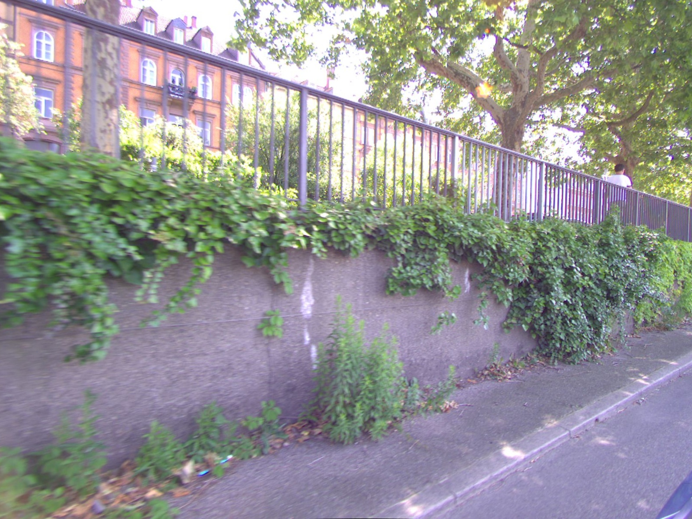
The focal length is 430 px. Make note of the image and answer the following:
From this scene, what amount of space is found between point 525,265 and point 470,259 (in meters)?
0.71

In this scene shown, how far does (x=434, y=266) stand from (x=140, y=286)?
242 centimetres

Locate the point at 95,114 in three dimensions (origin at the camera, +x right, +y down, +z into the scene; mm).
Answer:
(-1506, -841, 2648)

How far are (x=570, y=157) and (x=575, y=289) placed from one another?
18003 mm

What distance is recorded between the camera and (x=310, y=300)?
11.2 feet

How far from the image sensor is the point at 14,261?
6.52ft

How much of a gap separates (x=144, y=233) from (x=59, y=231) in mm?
461

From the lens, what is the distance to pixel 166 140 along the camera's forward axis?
9.38 ft

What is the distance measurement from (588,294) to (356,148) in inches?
150

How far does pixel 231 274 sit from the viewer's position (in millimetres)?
3003

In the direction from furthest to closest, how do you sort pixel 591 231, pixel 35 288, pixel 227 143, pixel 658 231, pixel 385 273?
pixel 658 231 > pixel 591 231 > pixel 385 273 > pixel 227 143 > pixel 35 288

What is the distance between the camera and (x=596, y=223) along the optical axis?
624cm

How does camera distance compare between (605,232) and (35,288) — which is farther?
(605,232)

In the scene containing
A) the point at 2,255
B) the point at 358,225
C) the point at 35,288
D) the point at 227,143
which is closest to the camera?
the point at 35,288

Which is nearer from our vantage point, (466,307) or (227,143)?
(227,143)

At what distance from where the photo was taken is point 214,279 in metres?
2.95

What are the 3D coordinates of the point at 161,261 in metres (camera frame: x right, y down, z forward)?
(-1.07, 0.01, 2.56)

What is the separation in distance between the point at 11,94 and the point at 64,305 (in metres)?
1.12

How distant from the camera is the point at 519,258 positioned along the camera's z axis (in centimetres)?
491

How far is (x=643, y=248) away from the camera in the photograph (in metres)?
6.52

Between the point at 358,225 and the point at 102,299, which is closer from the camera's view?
the point at 102,299

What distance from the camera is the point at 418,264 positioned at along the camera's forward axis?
392 cm

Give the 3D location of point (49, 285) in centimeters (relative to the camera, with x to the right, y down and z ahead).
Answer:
(-142, 12, 213)
